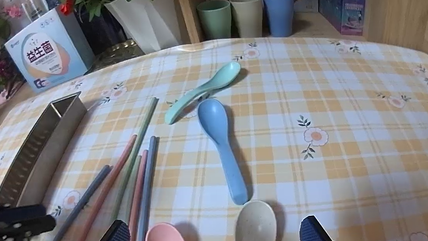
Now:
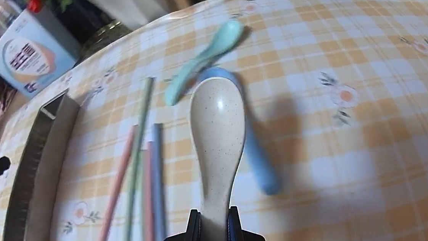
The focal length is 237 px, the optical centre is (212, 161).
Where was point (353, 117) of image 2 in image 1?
[319, 153]
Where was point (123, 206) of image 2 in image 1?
[113, 198]
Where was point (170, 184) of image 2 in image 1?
[157, 186]
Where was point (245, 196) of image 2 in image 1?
[218, 203]
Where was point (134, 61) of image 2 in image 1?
[143, 81]
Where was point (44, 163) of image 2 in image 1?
[47, 151]
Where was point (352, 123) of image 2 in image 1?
[317, 158]
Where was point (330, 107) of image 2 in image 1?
[300, 143]
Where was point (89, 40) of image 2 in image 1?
[103, 53]
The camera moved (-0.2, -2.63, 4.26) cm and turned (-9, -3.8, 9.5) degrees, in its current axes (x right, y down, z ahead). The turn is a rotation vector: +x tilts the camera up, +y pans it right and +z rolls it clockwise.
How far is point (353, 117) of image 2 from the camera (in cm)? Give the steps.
Match in image 1: (319, 153)
Lens distortion: too large to triangulate
Estimated depth ≈ 18.9 cm
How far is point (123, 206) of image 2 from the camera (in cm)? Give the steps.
Match in image 1: (113, 198)
Lens distortion: too large to triangulate
Estimated depth ≈ 23.1 cm
